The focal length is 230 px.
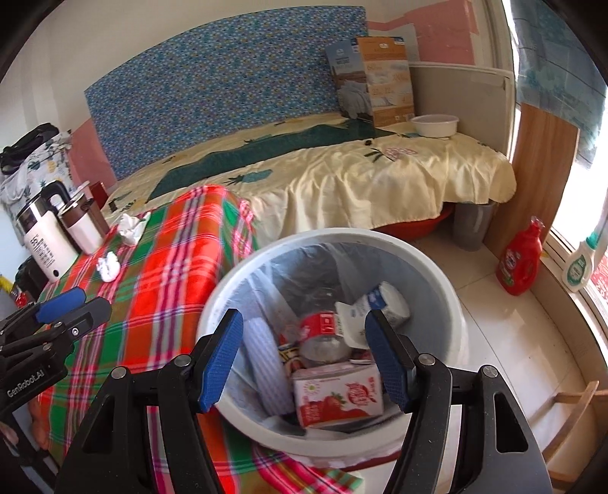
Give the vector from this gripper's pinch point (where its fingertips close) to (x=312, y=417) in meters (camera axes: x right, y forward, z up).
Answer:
(0.007, 0.035, -0.101)

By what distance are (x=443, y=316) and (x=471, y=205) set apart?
801mm

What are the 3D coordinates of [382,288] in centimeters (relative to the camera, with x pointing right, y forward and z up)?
(8.3, 23.1, -3.4)

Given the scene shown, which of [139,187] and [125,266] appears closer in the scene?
[125,266]

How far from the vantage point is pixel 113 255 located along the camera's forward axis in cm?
29.1

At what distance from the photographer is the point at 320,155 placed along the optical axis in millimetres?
714

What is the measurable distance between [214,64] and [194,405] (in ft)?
5.22

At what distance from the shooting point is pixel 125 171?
1.24m

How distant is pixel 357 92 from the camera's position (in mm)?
1000

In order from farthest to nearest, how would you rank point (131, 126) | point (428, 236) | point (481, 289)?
point (131, 126) → point (428, 236) → point (481, 289)

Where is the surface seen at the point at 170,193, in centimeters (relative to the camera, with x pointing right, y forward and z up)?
(-49.7, 75.9, 23.3)

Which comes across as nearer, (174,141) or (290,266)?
(290,266)

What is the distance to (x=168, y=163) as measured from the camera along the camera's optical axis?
3.811ft

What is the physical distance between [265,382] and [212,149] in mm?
1273

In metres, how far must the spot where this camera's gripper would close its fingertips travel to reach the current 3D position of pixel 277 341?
0.19

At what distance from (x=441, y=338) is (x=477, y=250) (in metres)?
0.96

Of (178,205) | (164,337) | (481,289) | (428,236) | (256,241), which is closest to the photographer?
(164,337)

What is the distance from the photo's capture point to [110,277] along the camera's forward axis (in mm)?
284

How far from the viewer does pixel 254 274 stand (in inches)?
10.70

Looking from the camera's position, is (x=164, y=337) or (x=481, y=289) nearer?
(x=164, y=337)

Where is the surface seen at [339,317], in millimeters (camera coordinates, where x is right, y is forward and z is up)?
(42, 254, -70)

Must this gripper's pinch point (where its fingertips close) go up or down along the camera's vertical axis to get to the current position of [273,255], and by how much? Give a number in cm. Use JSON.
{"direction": "up", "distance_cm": 3.7}

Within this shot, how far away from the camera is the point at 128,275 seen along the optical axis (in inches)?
11.56

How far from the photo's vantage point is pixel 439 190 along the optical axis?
1.929 ft

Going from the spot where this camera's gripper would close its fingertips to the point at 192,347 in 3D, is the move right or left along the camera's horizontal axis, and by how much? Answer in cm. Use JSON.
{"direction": "left", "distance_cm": 10.3}

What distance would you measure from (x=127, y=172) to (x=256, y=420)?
1.80 m

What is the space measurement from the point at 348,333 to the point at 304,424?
0.11 m
